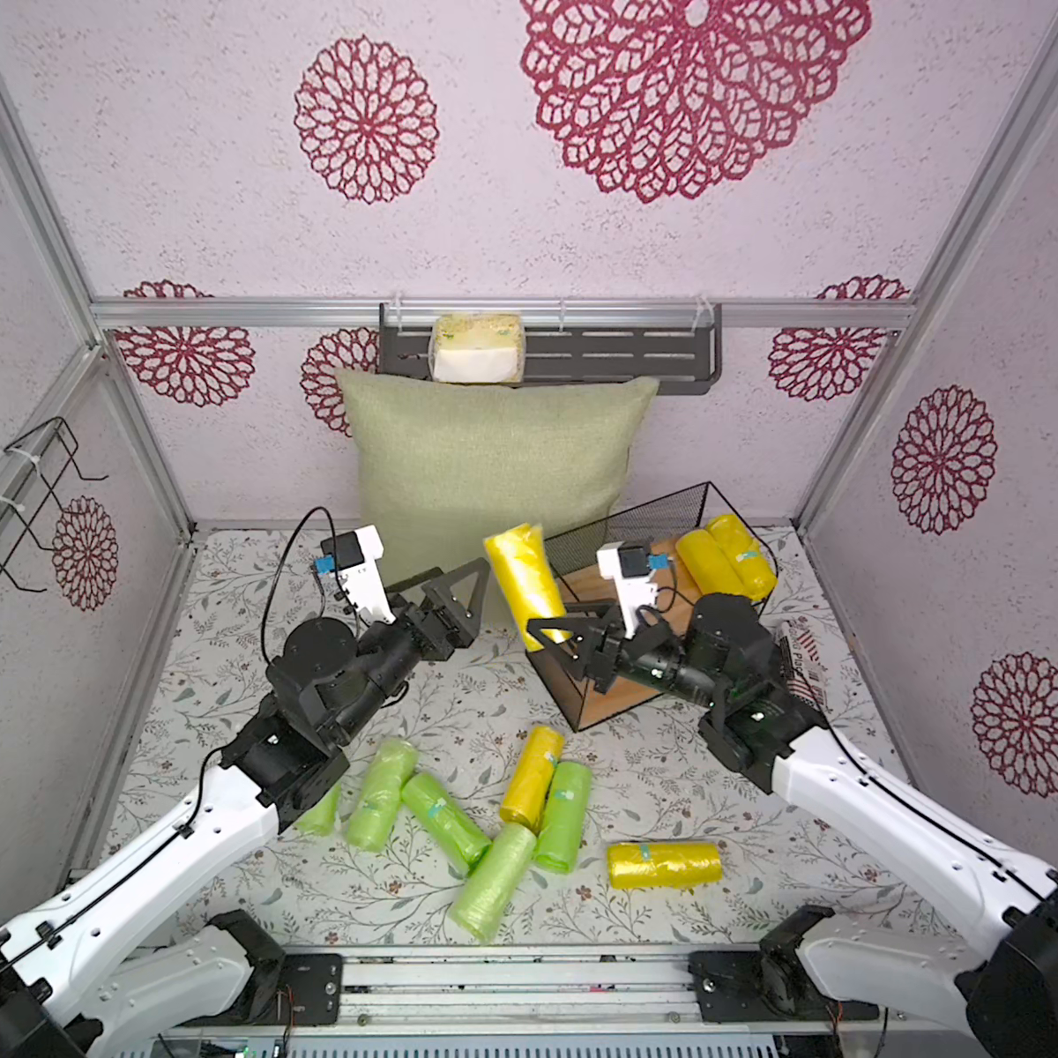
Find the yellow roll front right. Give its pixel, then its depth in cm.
(641, 865), 80.9 cm
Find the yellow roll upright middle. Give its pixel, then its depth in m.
(538, 751), 0.909 m
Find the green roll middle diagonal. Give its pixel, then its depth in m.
(437, 812), 0.844 m
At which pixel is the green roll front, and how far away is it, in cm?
(488, 894), 79.5 cm
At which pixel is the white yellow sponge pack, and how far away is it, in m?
(466, 348), 0.921 m
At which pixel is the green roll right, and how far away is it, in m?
(566, 800), 0.863 m
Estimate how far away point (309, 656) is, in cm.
50.6
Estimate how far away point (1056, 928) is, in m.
0.402
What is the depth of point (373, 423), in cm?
87.7
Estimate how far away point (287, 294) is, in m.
0.942
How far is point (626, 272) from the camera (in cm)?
92.3
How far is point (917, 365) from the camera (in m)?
0.984
